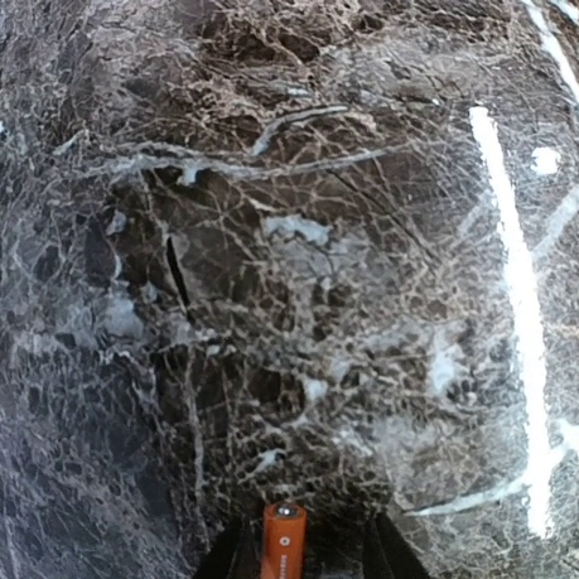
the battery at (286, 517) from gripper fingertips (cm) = 0.7
